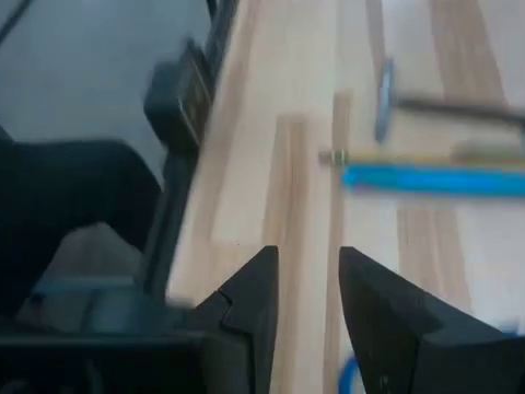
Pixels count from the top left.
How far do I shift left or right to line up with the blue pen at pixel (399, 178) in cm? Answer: Close to 7.1 cm right.
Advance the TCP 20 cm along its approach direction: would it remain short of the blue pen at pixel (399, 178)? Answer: No.
